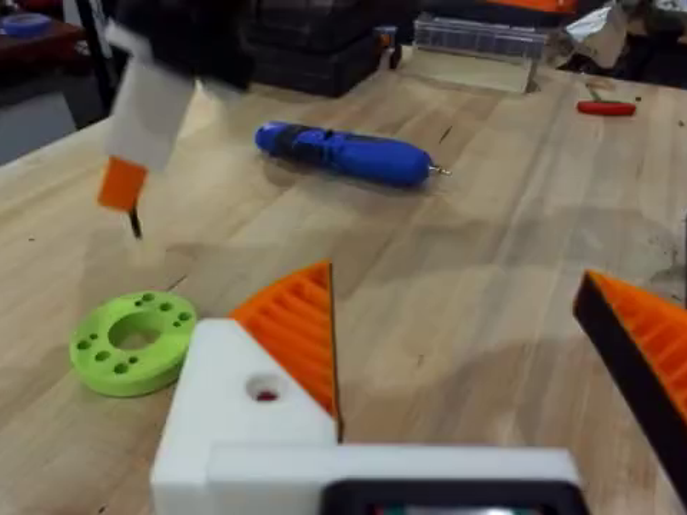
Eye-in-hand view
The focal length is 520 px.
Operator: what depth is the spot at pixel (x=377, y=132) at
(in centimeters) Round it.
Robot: Approximately 69 cm
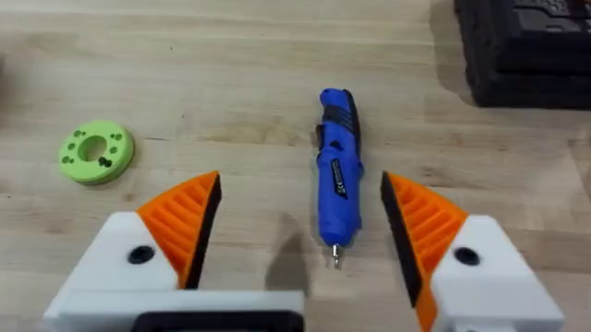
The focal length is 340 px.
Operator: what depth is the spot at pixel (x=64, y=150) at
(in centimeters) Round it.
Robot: Approximately 44 cm
